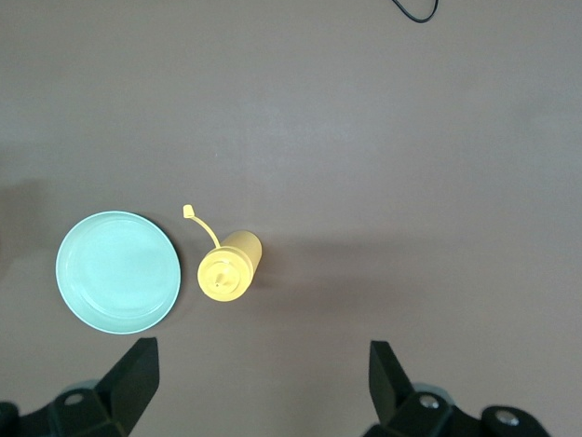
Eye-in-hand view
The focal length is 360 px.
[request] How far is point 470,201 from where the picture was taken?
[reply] 22.3 inches.
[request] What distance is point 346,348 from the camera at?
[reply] 23.4 inches.
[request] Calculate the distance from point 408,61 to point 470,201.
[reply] 9.4 inches.
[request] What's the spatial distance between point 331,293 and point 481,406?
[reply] 12.7 inches.
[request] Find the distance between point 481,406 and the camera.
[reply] 23.6 inches.
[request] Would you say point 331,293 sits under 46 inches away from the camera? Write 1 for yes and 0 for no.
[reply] 1
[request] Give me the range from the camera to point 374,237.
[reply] 22.6 inches.
